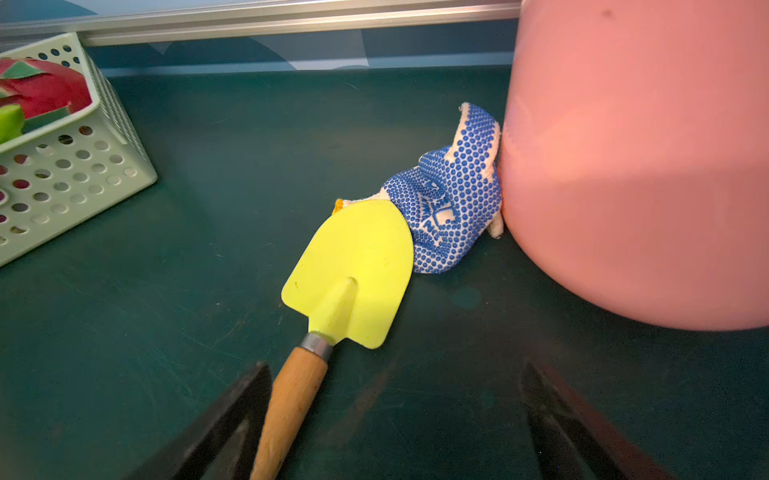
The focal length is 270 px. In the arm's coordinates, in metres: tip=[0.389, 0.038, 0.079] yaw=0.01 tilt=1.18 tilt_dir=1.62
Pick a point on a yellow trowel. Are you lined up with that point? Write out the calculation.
Yellow trowel: at (353, 274)
Spot straight below the gripper: (404, 417)
Offset right in the picture ≈ -0.030 m
Offset up in the picture ≈ 0.072 m
Picture right, in the arm's axes = (cos(yaw), sin(yaw)) = (cos(0.01), sin(0.01)) = (1.000, 0.010)
Picture up, in the arm's axes = (-sin(yaw), cos(yaw)) = (-0.010, 1.000)
Move = offset right * picture right + offset up * picture up = -0.030 * (1.000, 0.010) + 0.072 * (-0.010, 1.000) = (-0.031, 0.072) m
New position = tip + move = (0.389, 0.038) + (-0.031, 0.072) = (0.358, 0.110) m
Distance to move = sqrt((-0.031)^2 + 0.072^2) = 0.078 m
Lined up (within 0.02 m)? 0.078 >= 0.02, so no
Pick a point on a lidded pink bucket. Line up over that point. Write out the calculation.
Lidded pink bucket: at (625, 166)
Spot straight below the gripper: (404, 417)
Offset right in the picture ≈ 0.091 m
Offset up in the picture ≈ 0.062 m
Picture right, in the arm's axes = (cos(yaw), sin(yaw)) = (cos(0.01), sin(0.01)) = (1.000, 0.010)
Picture up, in the arm's axes = (-sin(yaw), cos(yaw)) = (-0.010, 1.000)
Move = offset right * picture right + offset up * picture up = 0.091 * (1.000, 0.010) + 0.062 * (-0.010, 1.000) = (0.090, 0.063) m
New position = tip + move = (0.389, 0.038) + (0.090, 0.063) = (0.479, 0.101) m
Distance to move = sqrt(0.090^2 + 0.063^2) = 0.110 m
Lined up before the move (within 0.02 m)? 0.110 >= 0.02, so no
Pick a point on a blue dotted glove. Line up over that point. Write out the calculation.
Blue dotted glove: at (449, 207)
Spot straight below the gripper: (404, 417)
Offset right in the picture ≈ 0.036 m
Offset up in the picture ≈ 0.109 m
Picture right, in the arm's axes = (cos(yaw), sin(yaw)) = (cos(0.01), sin(0.01)) = (1.000, 0.010)
Picture up, in the arm's axes = (-sin(yaw), cos(yaw)) = (-0.010, 1.000)
Move = offset right * picture right + offset up * picture up = 0.036 * (1.000, 0.010) + 0.109 * (-0.010, 1.000) = (0.035, 0.109) m
New position = tip + move = (0.389, 0.038) + (0.035, 0.109) = (0.424, 0.147) m
Distance to move = sqrt(0.035^2 + 0.109^2) = 0.114 m
Lined up before the move (within 0.02 m)? 0.114 >= 0.02, so no
